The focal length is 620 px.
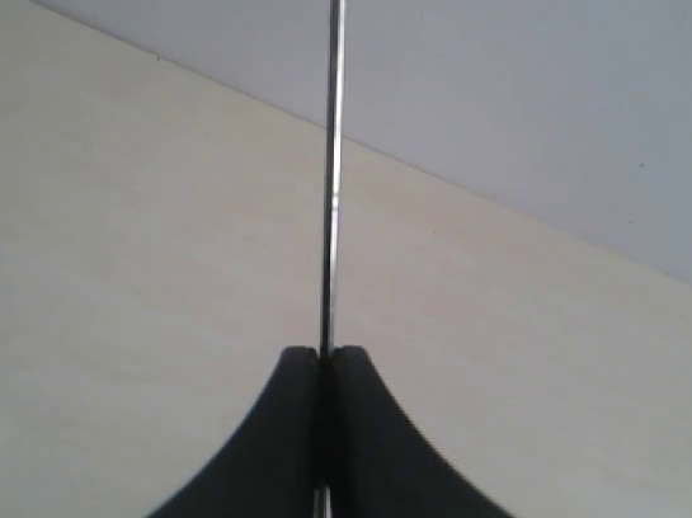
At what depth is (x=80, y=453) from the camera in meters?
0.288

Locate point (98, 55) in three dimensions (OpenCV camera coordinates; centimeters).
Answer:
(-15.7, -12.9, 38.7)

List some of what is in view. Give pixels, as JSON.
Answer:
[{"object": "metal skewer", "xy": [332, 142]}]

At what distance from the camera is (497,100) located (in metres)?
0.354

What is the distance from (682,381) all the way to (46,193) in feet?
1.303

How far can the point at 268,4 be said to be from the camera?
33.9 cm

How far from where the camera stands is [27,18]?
0.383m

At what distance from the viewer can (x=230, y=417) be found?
316 mm

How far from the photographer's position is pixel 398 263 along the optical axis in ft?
1.262

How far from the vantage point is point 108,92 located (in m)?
0.377

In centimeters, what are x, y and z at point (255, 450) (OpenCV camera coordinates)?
(-1.2, 2.4, 8.2)

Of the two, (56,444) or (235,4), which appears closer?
(56,444)

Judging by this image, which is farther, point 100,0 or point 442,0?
point 100,0

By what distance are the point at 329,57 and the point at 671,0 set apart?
0.173 m

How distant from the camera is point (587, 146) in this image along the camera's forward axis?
0.365 m

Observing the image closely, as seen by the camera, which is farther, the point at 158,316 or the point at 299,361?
the point at 158,316

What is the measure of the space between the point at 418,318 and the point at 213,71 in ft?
0.667

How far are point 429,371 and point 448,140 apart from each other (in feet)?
0.466
